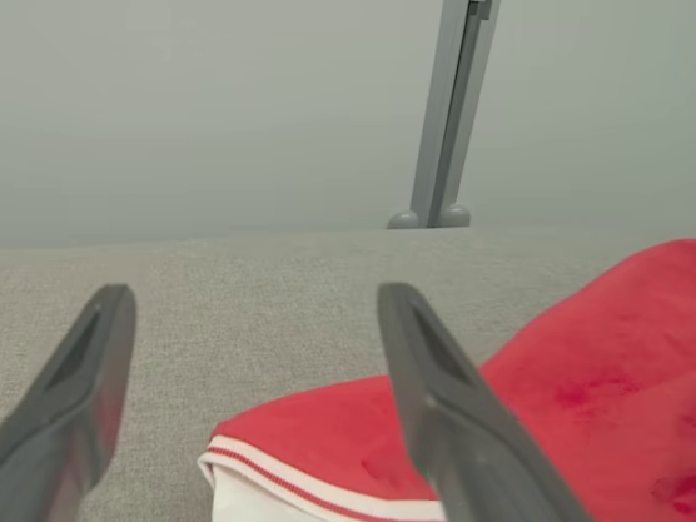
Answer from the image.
**What is the distance between the camera and the surface at (362, 35)? Measure in inches.**
26.3 inches

**Is the surface at (377, 143) in excess of 10 inches from the lens? (yes/no)**
yes

**Need the camera-distance difference: the surface at (336, 284) minus the surface at (695, 373). Measure in inches.**
5.4 inches

**For this image, is the surface at (532, 262) less than 10 inches away from the camera? (yes/no)**
no

**distance from camera to the surface at (267, 261)? Measure in inches.**
16.3 inches

**How far does the surface at (309, 399) lie from the point of view of this shot? Measure in inches.**
8.8 inches

**Say how far the surface at (695, 373) is from the surface at (377, 143). Measure in inches.**
20.9 inches

